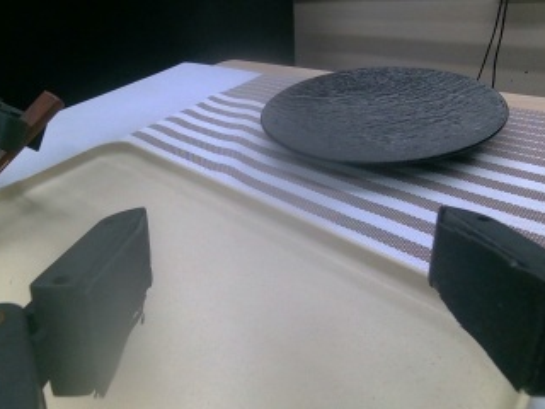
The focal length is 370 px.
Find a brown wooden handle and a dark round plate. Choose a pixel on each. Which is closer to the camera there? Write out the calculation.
Brown wooden handle: pixel (48, 104), depth ≈ 27.2 cm
Dark round plate: pixel (389, 115), depth ≈ 34.5 cm
Compare the depths: 27.2 < 34.5
Answer: brown wooden handle
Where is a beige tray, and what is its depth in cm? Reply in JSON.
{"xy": [293, 324], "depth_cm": 18.1}
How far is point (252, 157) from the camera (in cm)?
33.1
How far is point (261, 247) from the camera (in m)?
0.230
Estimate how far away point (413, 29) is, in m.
1.325
